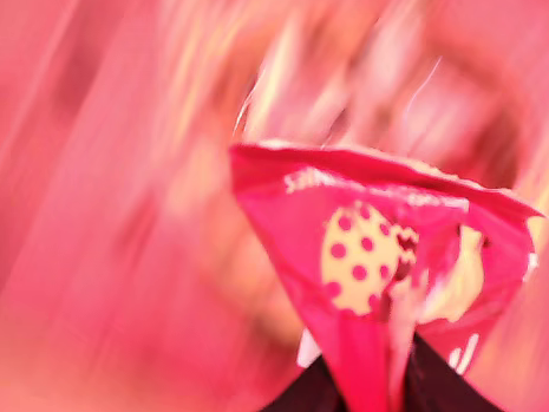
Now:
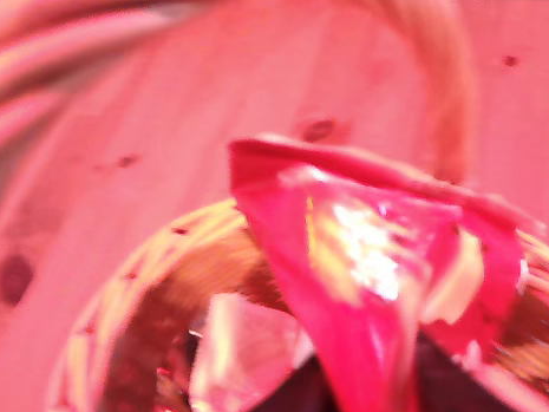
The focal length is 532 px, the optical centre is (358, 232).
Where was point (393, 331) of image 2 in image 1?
moved
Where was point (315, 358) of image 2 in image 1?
on the gripper
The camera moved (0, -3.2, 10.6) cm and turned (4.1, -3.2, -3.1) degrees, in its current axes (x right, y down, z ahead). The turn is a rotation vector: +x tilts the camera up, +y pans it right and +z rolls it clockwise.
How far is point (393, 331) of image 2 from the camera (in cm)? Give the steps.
In image 1: it moved, so can't triangulate
Depth by eye ≈ 9.7 cm
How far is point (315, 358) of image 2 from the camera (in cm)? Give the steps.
In image 1: it moves with the camera, so can't triangulate
Depth by eye ≈ 11.2 cm
